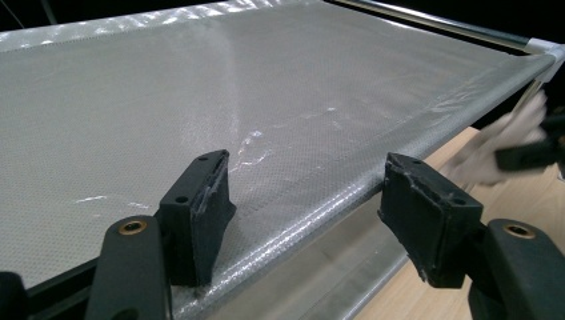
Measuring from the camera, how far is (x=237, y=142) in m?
0.19

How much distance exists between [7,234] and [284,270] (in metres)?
0.21

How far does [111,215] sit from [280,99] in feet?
0.47

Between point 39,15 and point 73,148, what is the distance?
214.5 cm

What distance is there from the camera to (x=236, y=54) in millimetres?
297

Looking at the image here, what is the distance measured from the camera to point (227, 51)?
302 millimetres

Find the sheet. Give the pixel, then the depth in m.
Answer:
[220,106], 0.224 m

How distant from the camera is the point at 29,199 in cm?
15.1

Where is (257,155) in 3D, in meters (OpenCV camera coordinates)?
(-0.015, -0.003, 0.178)

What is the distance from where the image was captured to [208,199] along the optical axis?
3.12 inches

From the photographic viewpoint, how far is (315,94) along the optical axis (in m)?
0.24

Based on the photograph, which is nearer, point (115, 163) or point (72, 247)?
point (72, 247)

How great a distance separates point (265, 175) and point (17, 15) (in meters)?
2.32

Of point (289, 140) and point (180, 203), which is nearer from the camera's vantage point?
point (180, 203)

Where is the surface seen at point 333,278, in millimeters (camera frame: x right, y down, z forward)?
(49, 112, 275)

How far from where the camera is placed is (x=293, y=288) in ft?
0.87

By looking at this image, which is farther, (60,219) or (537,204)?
(537,204)

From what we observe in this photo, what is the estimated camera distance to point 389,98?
231mm
